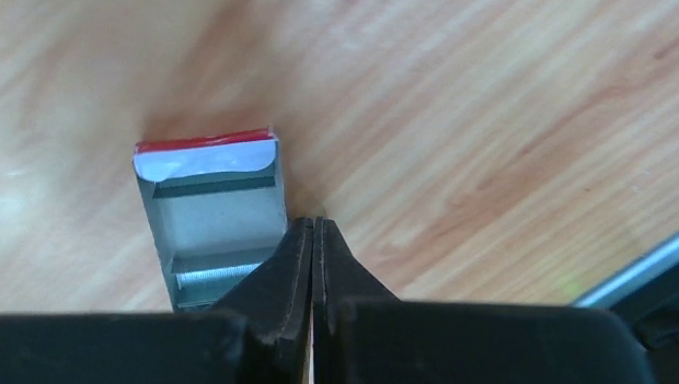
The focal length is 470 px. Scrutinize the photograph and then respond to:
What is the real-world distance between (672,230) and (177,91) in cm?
18.6

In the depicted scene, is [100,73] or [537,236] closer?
[100,73]

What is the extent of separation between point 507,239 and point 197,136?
11.3 cm

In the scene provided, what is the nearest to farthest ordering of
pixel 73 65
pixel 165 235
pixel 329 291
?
pixel 329 291
pixel 73 65
pixel 165 235

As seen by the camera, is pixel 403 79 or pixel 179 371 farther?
pixel 403 79

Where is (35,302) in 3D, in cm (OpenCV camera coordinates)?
(-9.8, 3.6, 14.5)

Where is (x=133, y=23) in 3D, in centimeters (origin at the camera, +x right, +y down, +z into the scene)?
(-5.3, -4.3, 11.6)

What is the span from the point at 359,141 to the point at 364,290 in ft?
0.204

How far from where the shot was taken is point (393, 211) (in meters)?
0.156

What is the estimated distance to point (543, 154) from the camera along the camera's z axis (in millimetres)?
158

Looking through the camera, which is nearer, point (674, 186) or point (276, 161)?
point (276, 161)

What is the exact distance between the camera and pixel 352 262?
108 millimetres

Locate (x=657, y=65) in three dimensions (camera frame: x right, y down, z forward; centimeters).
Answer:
(10.0, -4.0, 15.2)

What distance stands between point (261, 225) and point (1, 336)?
0.110 metres

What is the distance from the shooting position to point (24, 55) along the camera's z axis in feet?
0.372

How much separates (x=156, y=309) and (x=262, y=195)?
0.188 feet

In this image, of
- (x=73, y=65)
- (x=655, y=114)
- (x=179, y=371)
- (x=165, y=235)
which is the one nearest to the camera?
(x=179, y=371)

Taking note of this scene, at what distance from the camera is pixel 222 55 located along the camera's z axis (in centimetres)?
12.4

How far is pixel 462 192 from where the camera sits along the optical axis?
0.520ft

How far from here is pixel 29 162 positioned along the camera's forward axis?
0.126m

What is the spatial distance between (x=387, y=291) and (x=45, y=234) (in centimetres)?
10.7

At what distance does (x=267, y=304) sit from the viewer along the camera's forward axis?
0.082 meters

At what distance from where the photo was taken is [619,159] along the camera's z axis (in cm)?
16.5
